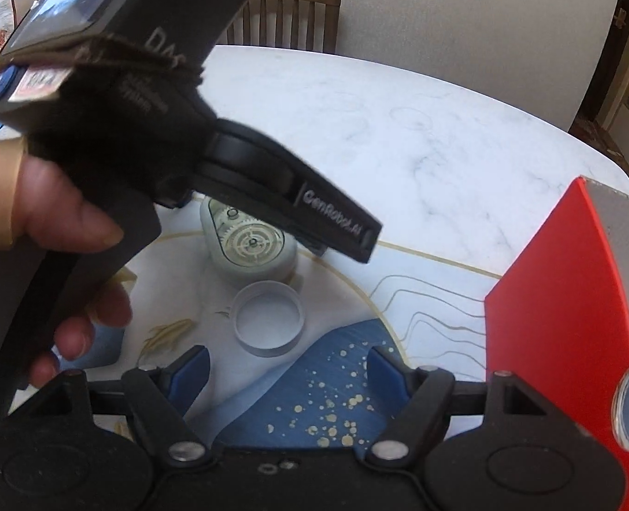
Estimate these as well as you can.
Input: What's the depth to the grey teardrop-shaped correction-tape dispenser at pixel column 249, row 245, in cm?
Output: 20.3 cm
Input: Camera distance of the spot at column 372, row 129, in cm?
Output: 30.5 cm
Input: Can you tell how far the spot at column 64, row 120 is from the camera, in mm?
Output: 60 mm
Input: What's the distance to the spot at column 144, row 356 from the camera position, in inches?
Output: 6.8 in
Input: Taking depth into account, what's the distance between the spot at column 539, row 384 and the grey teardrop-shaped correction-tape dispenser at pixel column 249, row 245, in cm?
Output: 17.2 cm
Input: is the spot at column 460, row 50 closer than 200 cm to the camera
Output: Yes
